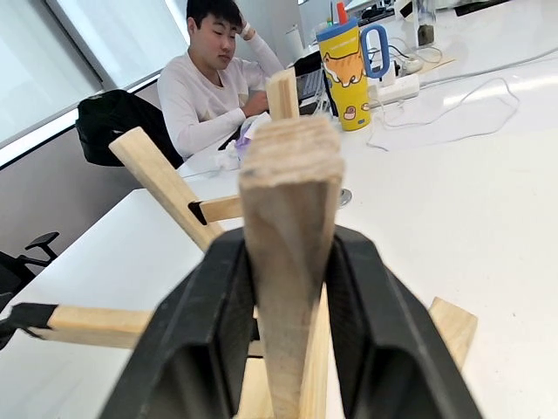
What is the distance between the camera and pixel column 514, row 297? 236 millimeters
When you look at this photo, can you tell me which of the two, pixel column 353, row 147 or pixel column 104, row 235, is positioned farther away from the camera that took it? pixel column 104, row 235
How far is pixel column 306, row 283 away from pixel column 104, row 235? 808 millimeters
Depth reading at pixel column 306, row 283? 77 millimeters
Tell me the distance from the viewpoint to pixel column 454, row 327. 221 millimeters
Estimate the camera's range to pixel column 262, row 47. 1173 millimeters
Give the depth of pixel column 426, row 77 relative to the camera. 677 millimeters
